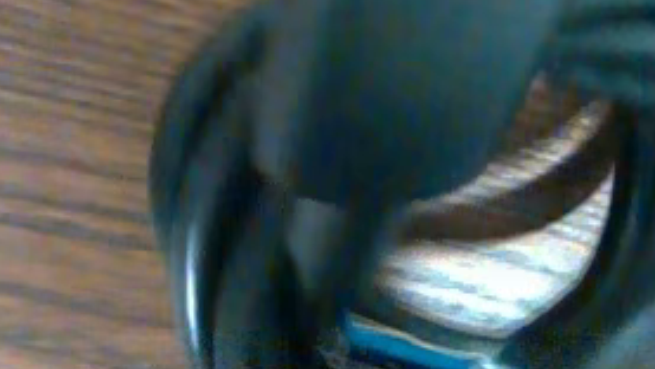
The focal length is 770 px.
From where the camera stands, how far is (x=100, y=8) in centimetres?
9.8

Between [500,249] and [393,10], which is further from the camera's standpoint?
[500,249]

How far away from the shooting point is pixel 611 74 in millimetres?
91

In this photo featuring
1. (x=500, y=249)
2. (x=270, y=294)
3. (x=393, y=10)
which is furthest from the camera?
(x=500, y=249)

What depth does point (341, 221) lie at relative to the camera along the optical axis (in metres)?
0.09

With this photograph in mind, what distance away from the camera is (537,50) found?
0.07 meters

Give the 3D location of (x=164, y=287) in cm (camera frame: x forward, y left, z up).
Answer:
(10.6, 2.2, -1.4)

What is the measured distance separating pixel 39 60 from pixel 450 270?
0.06 meters

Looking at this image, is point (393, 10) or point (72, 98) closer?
point (393, 10)

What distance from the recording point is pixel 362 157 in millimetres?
76

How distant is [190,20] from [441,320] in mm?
54

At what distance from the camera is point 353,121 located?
7.4 centimetres

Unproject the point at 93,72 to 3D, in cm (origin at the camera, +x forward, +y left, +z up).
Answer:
(9.9, 2.9, 1.4)

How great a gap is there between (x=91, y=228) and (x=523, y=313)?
0.206ft

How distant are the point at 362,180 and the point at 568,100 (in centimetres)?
4.5

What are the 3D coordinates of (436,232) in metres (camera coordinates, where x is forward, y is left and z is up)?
(0.110, -0.016, -0.007)

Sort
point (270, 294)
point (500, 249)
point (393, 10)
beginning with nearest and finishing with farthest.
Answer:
point (393, 10)
point (270, 294)
point (500, 249)

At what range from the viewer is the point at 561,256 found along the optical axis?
11.3cm

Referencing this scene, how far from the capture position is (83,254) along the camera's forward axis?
0.340ft

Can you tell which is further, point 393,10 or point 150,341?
point 150,341

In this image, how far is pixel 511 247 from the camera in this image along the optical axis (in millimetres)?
112

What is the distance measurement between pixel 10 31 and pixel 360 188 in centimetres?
5.0

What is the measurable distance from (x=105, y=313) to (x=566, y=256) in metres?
0.07
